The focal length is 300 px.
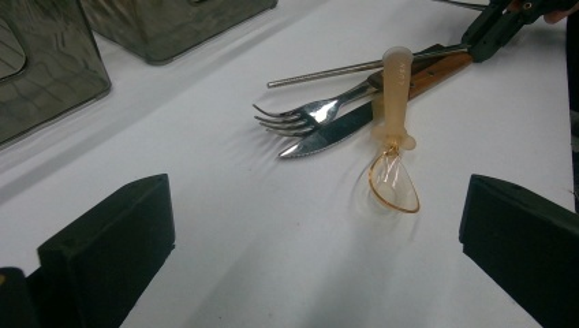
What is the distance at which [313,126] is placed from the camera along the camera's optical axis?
0.597 feet

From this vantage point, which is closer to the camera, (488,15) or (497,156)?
(497,156)

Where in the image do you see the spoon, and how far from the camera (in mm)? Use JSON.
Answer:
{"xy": [395, 137], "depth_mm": 170}

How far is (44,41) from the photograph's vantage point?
0.460ft

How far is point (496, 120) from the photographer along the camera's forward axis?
21.5cm

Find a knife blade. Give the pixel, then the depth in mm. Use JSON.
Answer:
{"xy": [335, 129], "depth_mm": 182}

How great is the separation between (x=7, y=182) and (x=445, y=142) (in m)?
0.24

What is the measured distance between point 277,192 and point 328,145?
43 mm

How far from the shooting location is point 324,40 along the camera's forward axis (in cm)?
25.6

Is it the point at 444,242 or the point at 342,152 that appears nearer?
the point at 444,242

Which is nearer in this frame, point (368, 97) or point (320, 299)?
point (320, 299)

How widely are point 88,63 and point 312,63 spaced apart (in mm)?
148

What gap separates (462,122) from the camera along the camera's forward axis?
20.9 centimetres

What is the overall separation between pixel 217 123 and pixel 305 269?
99mm

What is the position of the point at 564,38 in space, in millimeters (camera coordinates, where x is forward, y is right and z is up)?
(320, 298, 136)

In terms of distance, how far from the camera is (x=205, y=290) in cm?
12.0

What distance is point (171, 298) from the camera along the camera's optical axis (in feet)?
0.38

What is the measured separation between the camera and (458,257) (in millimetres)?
143

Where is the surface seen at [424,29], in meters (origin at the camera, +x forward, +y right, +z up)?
(0.295, 0.135, 0.135)
